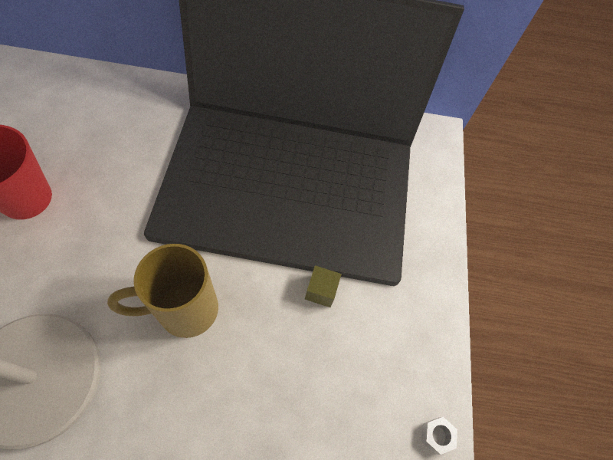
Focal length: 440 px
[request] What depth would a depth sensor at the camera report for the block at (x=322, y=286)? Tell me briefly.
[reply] About 51.5cm from the camera.
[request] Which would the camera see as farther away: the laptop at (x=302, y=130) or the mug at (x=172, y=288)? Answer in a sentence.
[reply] I'd go with the laptop.
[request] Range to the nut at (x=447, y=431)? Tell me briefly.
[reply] Somewhere near 47.7cm.
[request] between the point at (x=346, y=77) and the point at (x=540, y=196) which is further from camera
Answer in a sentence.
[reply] The point at (x=540, y=196) sits farther back.
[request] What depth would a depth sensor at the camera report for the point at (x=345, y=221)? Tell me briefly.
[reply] About 57.9cm.
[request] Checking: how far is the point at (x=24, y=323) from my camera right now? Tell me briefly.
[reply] About 48.8cm.
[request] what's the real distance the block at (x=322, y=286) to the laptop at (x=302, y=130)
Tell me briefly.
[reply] approx 24.4cm
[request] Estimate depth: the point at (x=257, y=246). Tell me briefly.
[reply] Somewhere near 55.3cm.
